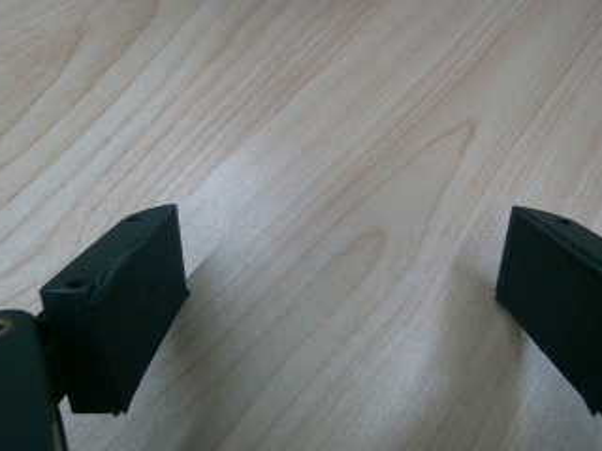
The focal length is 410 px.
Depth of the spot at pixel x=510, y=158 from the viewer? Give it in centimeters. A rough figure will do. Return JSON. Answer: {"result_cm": 12}
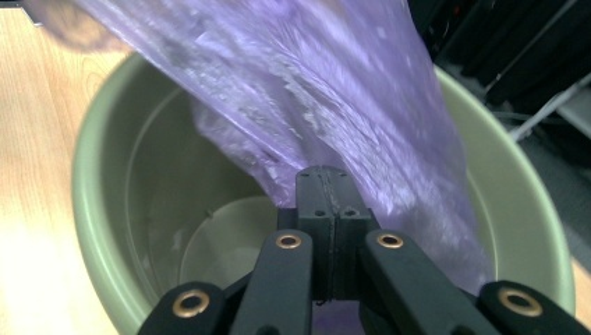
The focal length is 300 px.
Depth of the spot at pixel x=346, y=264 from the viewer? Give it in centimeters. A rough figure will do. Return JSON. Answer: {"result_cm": 8}
